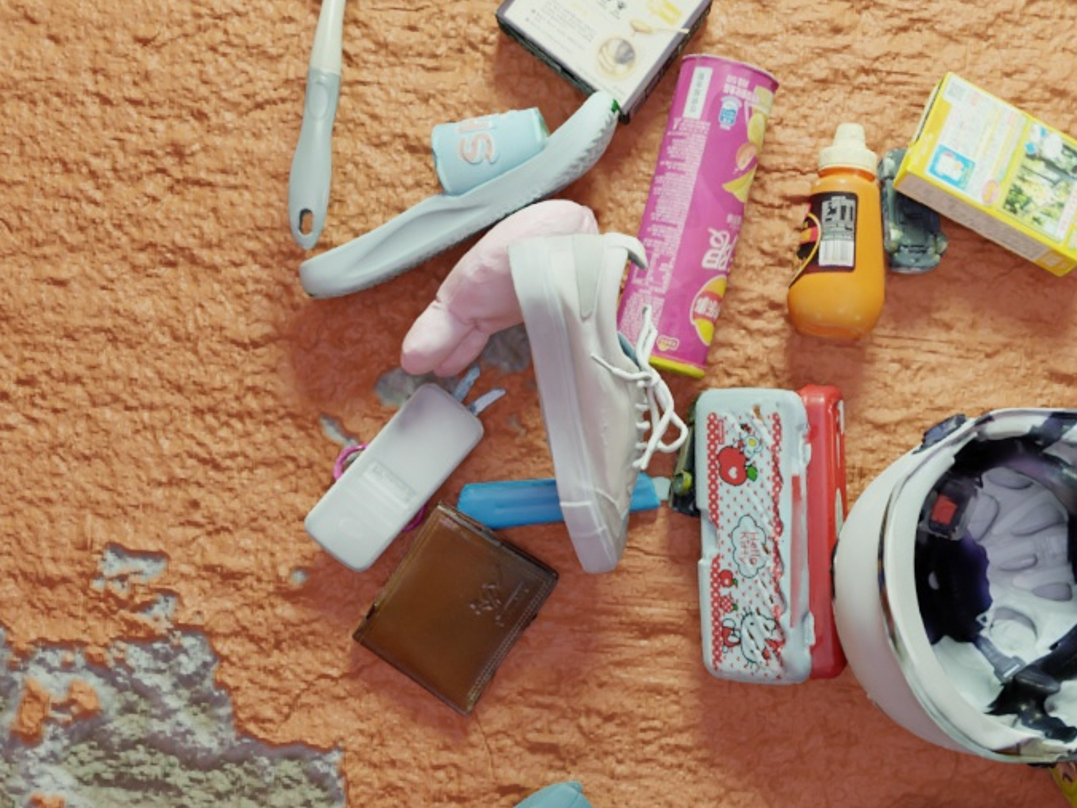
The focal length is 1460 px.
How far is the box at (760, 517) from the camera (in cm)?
100.5
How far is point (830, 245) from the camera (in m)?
0.98
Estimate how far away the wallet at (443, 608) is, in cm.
101.3
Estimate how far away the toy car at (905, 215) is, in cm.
102.7
